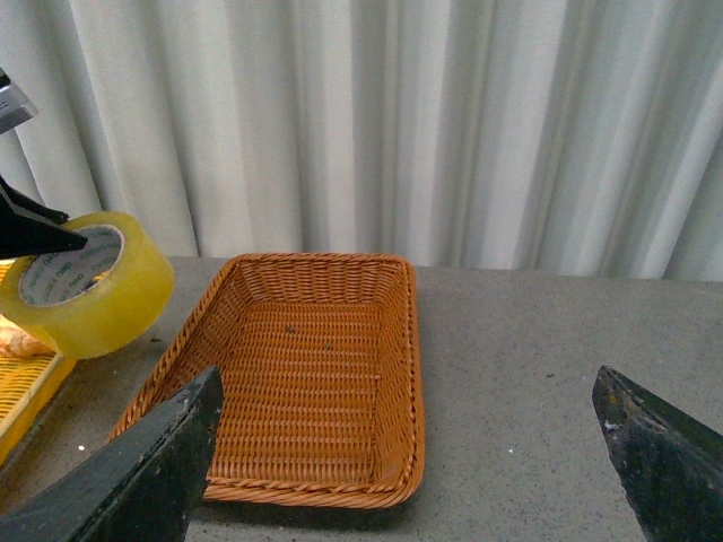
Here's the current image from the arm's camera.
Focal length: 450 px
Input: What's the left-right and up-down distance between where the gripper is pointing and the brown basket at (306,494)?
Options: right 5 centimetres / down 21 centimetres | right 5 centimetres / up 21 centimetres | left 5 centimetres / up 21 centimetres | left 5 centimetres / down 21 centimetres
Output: left 5 centimetres / down 21 centimetres
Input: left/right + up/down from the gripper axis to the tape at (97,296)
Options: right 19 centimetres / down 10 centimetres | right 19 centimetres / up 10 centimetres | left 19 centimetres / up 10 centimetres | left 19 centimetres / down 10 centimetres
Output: left 19 centimetres / down 10 centimetres
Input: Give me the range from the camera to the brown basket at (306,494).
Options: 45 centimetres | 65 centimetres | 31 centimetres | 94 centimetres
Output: 31 centimetres
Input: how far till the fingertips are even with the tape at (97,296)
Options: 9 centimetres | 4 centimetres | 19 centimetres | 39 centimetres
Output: 19 centimetres
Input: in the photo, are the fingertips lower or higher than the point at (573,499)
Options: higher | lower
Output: higher
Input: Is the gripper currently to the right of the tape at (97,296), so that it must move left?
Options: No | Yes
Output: Yes
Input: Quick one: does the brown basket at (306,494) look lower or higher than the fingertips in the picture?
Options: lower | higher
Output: lower
